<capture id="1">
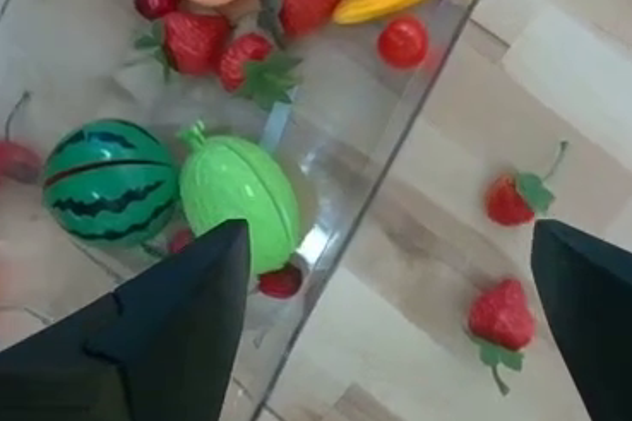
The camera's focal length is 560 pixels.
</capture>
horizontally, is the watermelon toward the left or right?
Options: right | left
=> left
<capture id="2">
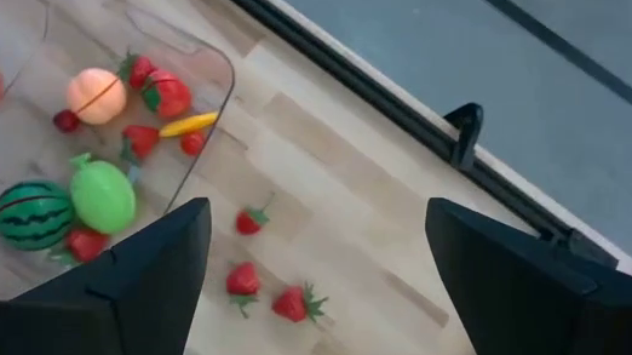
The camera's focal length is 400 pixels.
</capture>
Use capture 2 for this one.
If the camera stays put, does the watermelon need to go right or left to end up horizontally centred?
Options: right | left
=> right
